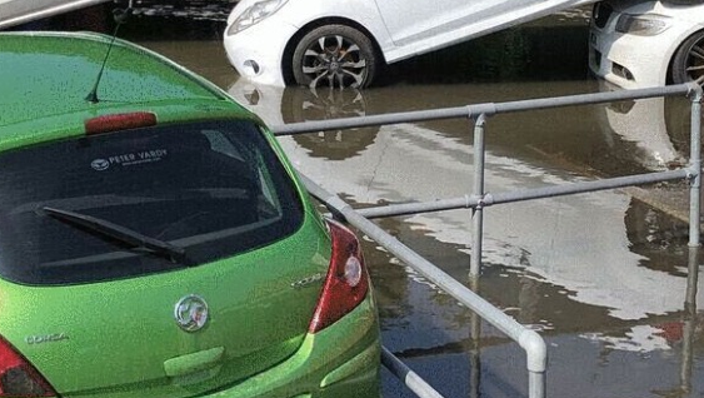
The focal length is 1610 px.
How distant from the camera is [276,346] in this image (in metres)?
5.05

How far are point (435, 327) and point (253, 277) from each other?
2429 millimetres

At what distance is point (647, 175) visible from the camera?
7725 mm

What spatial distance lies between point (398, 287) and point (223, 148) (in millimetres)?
2717

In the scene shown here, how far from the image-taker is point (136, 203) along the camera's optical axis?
16.6 ft

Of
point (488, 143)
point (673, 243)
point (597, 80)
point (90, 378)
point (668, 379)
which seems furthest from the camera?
point (597, 80)

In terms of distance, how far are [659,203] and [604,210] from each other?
31 cm

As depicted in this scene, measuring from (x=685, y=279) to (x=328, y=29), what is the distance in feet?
15.6

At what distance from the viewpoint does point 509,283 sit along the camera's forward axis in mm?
7895

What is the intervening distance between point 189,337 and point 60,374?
1.30 ft

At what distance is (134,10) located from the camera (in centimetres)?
1588

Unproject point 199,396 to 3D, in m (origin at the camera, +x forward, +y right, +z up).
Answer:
(4.91, -0.46, -0.60)

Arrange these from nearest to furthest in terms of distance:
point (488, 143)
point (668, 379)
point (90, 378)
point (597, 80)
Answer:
1. point (90, 378)
2. point (668, 379)
3. point (488, 143)
4. point (597, 80)

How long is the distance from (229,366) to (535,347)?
3.55 ft

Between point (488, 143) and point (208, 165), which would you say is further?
point (488, 143)

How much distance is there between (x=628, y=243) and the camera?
8.53m

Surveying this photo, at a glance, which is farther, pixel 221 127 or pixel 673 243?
pixel 673 243

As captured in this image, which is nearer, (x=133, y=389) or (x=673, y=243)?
(x=133, y=389)

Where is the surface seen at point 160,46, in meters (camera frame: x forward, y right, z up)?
(14.35, -1.70, 1.35)

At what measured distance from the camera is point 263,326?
16.4 ft

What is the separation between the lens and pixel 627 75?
39.1 feet

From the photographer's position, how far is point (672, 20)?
11531 millimetres

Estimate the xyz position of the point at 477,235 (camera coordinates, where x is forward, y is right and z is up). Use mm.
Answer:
(7672, 597, -176)
